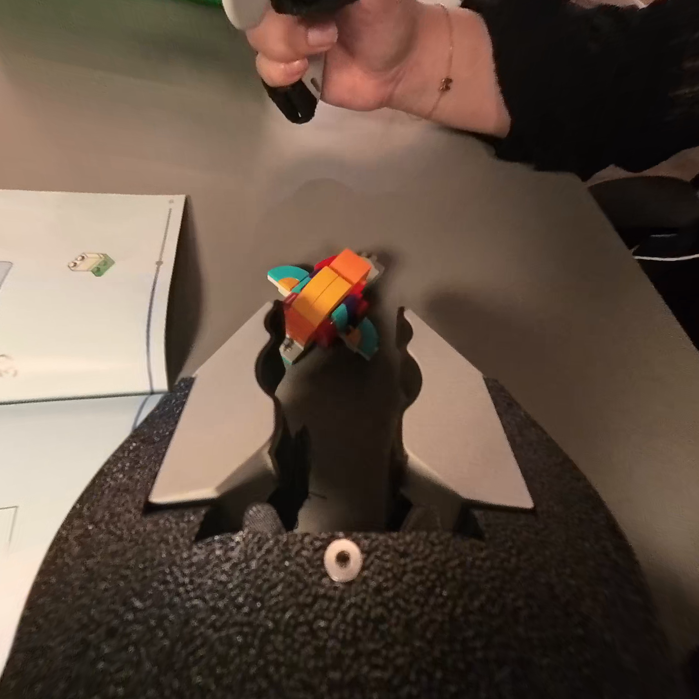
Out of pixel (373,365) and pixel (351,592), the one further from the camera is pixel (373,365).
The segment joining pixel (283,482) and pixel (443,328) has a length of 11.9 cm.
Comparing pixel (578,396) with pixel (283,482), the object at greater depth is pixel (578,396).
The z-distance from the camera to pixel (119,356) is 13.5 cm.
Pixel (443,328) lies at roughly 18.5 cm from the camera.
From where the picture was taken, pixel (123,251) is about 15.4 cm away.
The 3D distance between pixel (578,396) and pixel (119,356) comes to 23.6 cm.
